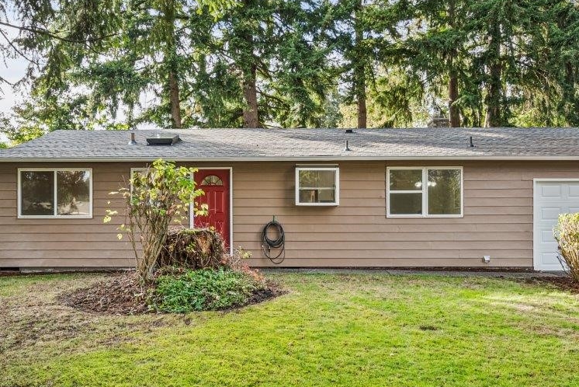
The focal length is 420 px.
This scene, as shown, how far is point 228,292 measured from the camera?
522cm

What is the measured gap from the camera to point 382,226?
805cm

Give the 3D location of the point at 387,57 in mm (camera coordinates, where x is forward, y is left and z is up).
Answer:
(14451, -3310, 4510)

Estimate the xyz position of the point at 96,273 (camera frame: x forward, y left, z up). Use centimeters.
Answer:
(779, 358, -150)

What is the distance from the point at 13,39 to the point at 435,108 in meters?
13.7

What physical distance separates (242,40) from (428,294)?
10.9m

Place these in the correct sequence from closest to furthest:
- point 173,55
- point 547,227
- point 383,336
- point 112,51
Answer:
point 383,336 < point 112,51 < point 547,227 < point 173,55

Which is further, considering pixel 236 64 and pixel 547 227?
pixel 236 64

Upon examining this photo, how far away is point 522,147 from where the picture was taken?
8137 mm

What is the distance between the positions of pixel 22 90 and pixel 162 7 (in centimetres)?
154

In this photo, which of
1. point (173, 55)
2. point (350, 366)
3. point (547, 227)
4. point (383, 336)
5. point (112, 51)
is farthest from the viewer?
point (173, 55)

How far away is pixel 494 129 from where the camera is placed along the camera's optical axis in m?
10.0

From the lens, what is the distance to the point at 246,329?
403cm

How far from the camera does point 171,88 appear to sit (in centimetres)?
1450

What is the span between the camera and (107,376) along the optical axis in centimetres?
290

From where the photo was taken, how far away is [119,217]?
8.19 meters

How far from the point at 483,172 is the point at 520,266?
1903mm

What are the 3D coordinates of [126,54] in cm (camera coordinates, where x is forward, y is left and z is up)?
(513, 190, 161)

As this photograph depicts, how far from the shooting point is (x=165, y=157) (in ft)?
26.0

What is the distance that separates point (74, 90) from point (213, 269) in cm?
1096

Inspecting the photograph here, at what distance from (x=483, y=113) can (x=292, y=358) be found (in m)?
13.6

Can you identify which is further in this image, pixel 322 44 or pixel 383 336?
pixel 322 44
